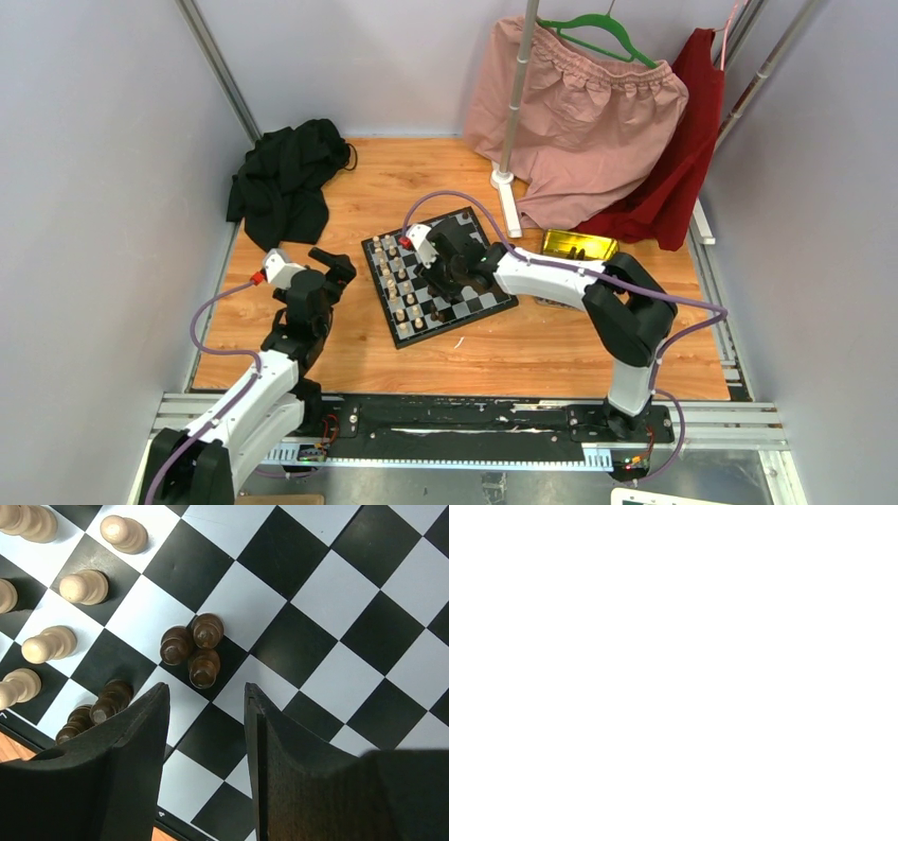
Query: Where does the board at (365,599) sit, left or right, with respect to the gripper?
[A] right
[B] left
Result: A
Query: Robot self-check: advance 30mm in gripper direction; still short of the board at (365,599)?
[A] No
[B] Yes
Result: B
